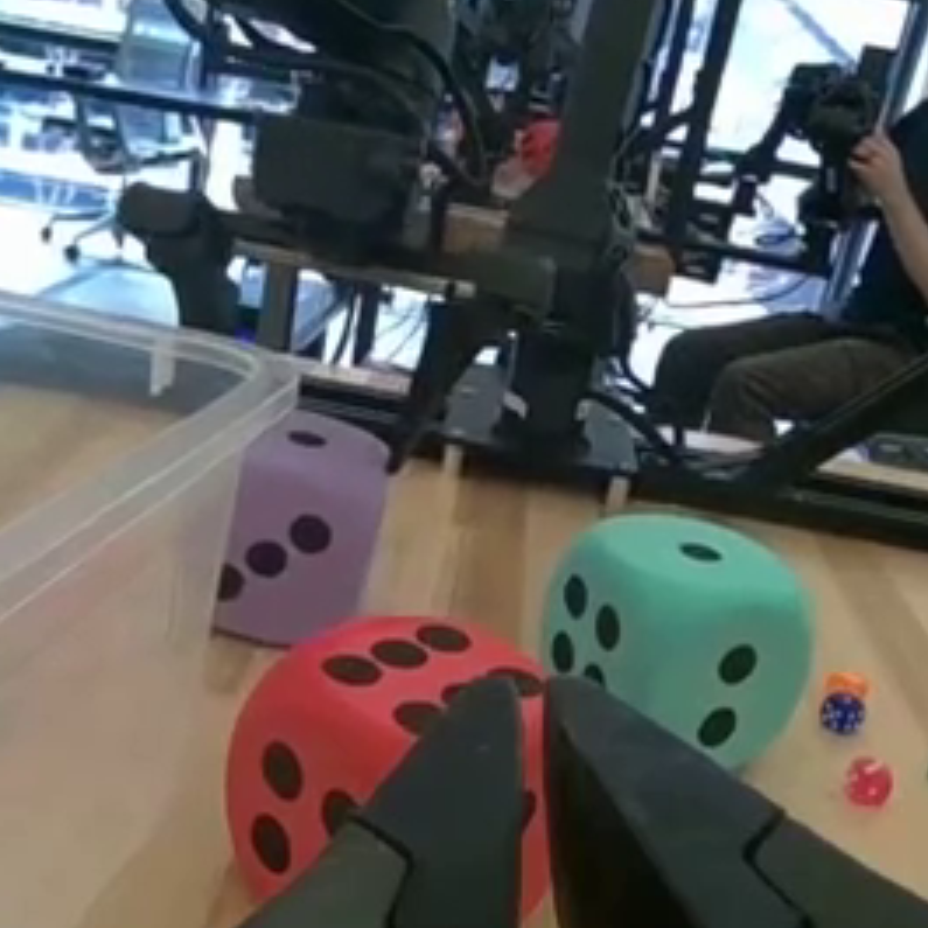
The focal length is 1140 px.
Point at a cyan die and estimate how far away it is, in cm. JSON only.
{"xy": [677, 625], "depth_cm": 41.3}
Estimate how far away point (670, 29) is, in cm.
71.7
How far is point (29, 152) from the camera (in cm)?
434.0
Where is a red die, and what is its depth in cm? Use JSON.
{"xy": [355, 691], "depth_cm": 31.0}
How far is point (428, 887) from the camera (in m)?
0.065
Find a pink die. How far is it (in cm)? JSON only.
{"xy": [870, 782], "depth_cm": 45.0}
